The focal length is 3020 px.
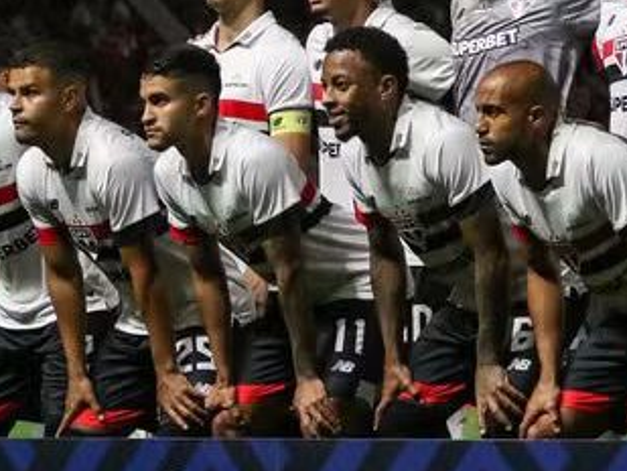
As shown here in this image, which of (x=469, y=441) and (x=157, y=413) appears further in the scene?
(x=157, y=413)

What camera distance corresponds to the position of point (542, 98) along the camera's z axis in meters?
8.73

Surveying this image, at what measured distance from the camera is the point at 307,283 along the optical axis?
9.76 meters

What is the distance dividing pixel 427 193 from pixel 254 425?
114cm

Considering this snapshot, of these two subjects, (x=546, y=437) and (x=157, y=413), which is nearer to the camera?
(x=546, y=437)

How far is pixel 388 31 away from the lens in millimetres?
10141

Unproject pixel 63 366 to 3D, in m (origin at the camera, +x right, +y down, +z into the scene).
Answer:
(-0.89, 0.47, 10.77)

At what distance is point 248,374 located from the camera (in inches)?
390

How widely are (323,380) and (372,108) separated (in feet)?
3.61

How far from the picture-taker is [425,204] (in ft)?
30.4

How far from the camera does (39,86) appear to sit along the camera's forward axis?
9.75m

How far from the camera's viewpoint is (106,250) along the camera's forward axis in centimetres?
1006

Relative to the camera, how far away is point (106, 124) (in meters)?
9.97

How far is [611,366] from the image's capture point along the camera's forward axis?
901 centimetres

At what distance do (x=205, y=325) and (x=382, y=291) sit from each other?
0.61m

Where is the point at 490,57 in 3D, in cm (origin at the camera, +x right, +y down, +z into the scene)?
(58, -59, 1003)

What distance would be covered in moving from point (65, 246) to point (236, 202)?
2.83 ft

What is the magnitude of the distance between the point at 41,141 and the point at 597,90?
89.0ft

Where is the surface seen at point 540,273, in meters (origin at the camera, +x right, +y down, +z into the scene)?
(0.67, 0.11, 8.89)

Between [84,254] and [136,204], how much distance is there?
0.74 metres

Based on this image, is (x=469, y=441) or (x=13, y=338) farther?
(x=13, y=338)
